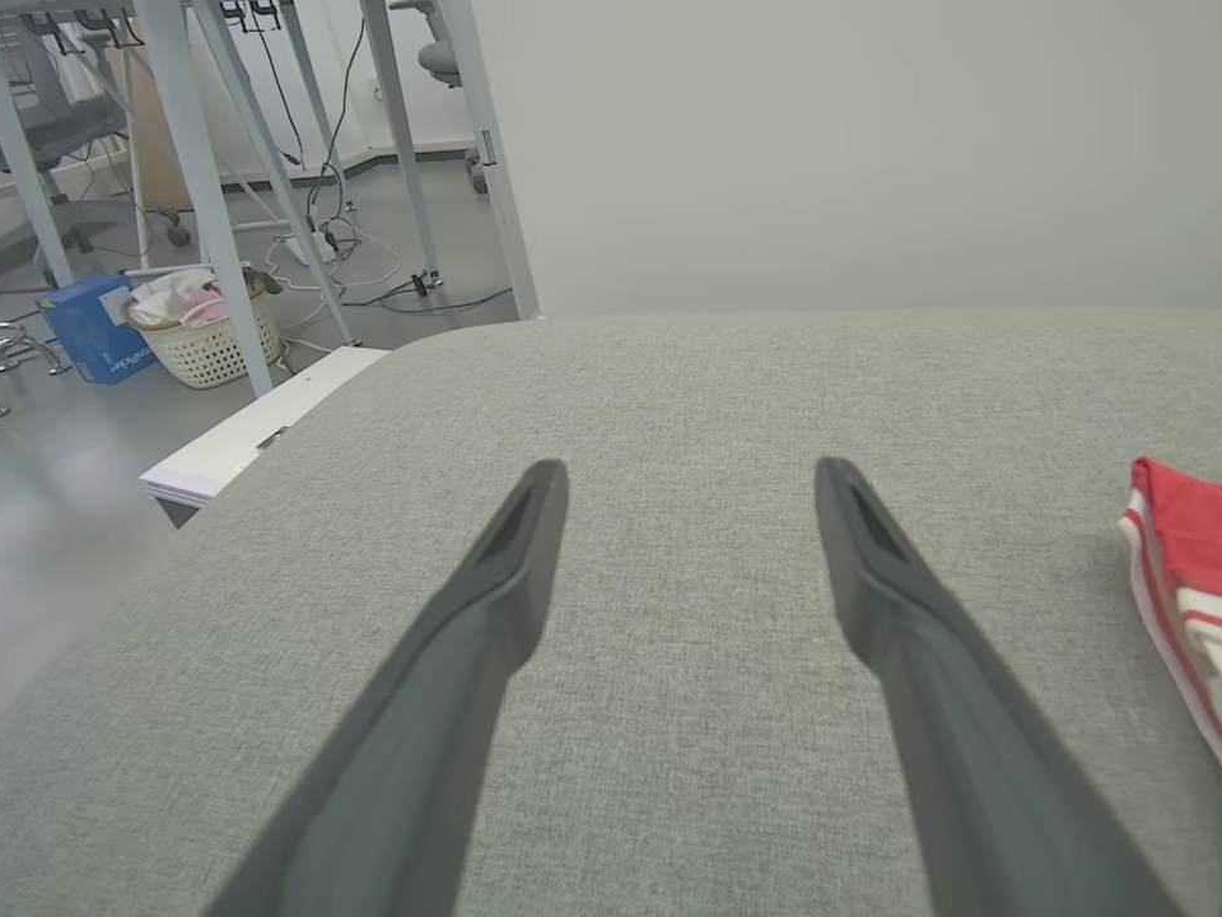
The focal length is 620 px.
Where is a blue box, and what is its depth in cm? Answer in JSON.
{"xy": [103, 345], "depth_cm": 135.3}
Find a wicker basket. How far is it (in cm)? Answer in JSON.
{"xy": [194, 348], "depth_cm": 123.7}
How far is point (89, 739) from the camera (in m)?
0.223
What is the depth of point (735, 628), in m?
0.227
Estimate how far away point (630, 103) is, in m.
0.610
